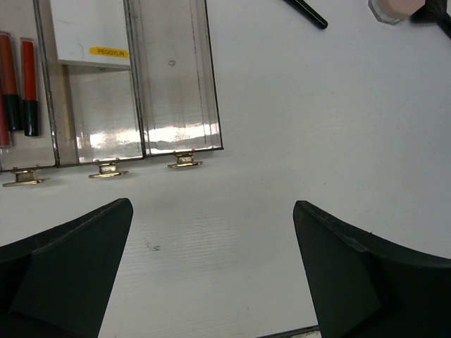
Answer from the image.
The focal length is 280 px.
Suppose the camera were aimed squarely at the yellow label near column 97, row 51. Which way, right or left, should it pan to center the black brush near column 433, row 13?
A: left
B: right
B
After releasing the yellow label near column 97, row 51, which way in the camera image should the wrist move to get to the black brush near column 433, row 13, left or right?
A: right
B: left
A
